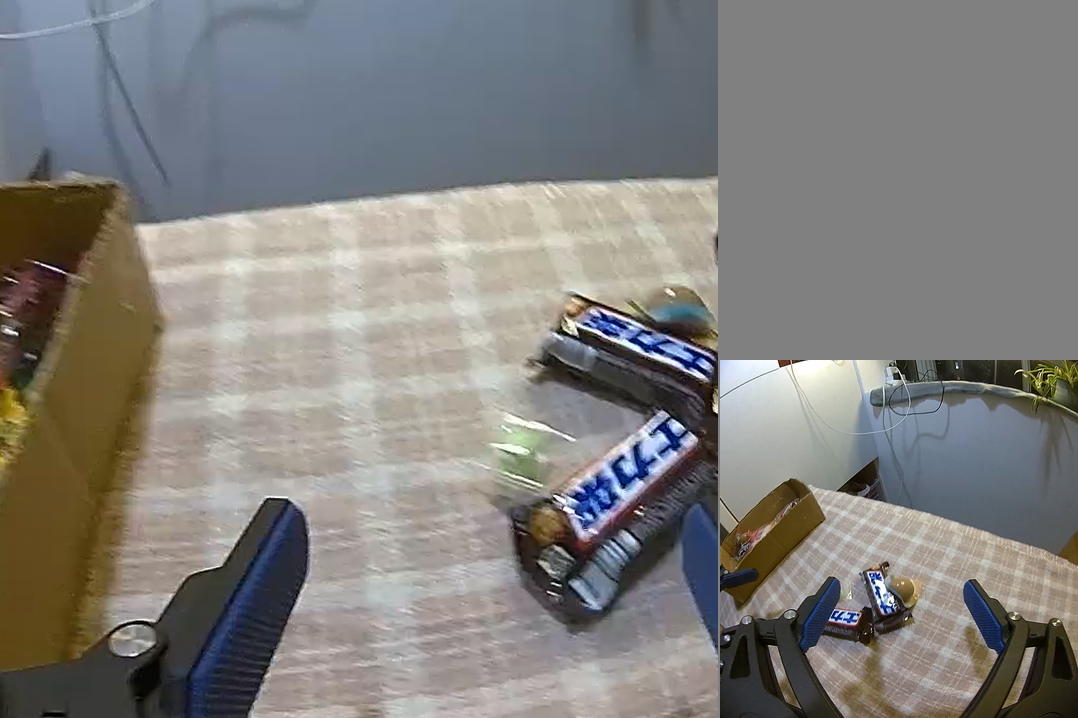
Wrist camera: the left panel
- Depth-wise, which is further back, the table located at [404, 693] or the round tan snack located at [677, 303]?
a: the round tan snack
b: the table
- a
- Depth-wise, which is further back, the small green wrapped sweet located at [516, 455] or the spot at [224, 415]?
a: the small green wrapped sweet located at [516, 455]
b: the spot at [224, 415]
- b
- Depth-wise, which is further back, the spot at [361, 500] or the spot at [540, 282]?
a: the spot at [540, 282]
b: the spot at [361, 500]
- a
